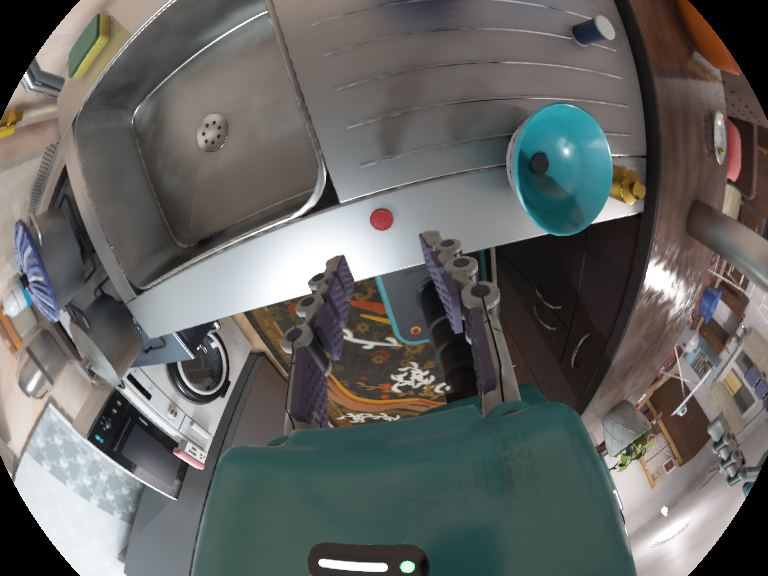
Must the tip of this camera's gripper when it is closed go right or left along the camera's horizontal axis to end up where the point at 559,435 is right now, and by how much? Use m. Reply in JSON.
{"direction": "right", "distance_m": 0.028}

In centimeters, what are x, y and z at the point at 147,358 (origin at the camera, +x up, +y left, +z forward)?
(-19.9, 66.9, 47.1)

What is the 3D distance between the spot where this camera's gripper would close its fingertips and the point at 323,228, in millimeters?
128

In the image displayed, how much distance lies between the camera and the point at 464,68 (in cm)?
16.3

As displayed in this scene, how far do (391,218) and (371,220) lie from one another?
2.0 cm

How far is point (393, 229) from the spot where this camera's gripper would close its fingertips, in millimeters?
113

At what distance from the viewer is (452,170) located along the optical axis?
0.22 metres

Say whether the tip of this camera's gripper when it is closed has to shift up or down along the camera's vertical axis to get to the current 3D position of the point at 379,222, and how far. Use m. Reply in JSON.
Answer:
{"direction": "up", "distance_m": 0.055}

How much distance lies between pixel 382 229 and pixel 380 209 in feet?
0.07

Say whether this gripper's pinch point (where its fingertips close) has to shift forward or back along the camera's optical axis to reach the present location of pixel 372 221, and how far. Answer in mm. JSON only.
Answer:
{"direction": "forward", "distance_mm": 92}

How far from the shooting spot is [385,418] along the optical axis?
207.5cm

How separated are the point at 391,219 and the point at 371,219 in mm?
20

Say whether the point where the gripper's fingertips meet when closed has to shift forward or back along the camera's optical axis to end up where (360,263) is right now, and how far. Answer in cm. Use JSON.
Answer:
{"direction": "forward", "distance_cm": 12.1}

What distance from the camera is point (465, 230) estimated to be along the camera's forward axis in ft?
0.83

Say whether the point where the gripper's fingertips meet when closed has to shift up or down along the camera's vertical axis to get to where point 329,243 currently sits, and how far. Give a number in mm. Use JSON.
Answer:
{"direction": "up", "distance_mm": 37}

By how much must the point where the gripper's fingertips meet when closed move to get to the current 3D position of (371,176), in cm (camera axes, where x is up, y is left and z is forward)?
(9.5, 1.3, 7.3)

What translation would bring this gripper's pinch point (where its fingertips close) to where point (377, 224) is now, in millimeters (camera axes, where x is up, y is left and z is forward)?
(53, 8, 94)

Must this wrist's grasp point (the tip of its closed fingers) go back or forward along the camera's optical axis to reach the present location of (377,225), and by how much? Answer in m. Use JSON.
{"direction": "forward", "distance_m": 0.095}

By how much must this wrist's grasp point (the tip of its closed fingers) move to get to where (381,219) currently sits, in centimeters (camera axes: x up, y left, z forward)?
(5.7, 0.4, 9.2)

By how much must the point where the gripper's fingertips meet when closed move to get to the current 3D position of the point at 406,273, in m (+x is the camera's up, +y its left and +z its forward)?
(0.049, -0.090, 0.875)
